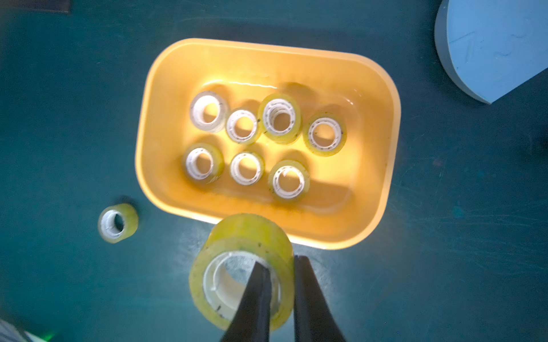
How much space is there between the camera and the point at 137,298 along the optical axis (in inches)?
10.70

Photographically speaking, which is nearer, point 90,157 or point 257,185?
point 257,185

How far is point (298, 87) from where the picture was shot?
9.33 inches

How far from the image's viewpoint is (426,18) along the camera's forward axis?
227 mm

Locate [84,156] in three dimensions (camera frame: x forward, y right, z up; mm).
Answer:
(285, -279, 13)

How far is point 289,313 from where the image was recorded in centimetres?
7.9

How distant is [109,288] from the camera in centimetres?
27.8

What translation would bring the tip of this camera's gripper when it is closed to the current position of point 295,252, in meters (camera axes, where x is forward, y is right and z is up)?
(0.150, 0.029, -0.053)

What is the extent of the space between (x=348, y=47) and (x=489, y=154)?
7.78 inches

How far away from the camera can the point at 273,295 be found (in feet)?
0.259

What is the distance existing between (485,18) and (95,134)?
0.508 meters

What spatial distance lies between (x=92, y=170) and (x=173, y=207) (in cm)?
19.2

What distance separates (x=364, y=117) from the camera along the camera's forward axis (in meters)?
0.222

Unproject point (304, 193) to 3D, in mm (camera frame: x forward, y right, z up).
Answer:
(226, 37, -30)

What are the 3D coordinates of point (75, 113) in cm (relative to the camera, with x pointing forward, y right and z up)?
(28.8, -29.6, 7.3)

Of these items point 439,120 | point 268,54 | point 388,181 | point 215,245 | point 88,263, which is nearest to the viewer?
point 215,245

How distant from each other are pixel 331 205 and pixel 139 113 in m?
0.288

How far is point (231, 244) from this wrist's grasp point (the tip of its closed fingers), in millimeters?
32

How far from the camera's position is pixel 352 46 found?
23.7cm

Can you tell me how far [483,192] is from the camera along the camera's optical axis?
0.714ft

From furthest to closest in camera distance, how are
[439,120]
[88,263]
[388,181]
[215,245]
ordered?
[88,263]
[439,120]
[388,181]
[215,245]

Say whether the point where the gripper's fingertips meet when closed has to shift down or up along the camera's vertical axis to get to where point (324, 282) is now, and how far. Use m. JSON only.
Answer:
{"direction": "down", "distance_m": 0.086}

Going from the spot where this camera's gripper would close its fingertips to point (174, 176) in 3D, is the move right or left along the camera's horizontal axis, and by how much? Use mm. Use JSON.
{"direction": "left", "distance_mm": 117}

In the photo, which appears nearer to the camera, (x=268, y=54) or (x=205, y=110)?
(x=268, y=54)

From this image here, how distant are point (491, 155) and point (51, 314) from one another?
62.7 cm

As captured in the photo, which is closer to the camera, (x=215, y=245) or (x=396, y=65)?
(x=215, y=245)

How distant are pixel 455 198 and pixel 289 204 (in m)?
0.191
